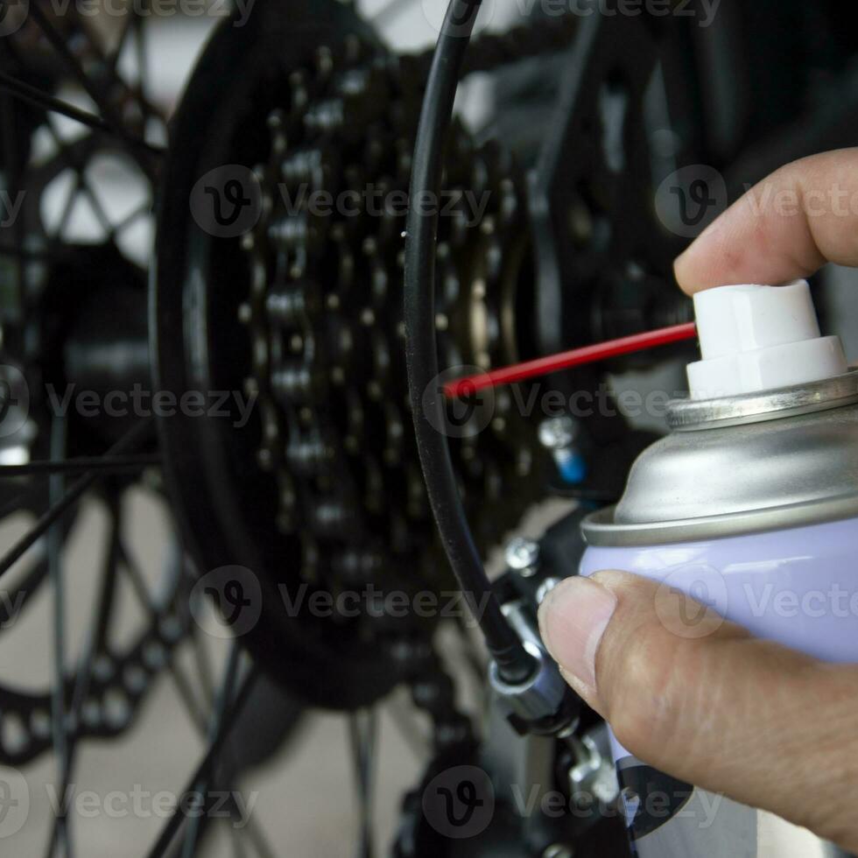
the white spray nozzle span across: 2.1 centimeters.
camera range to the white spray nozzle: 27.3 centimeters.
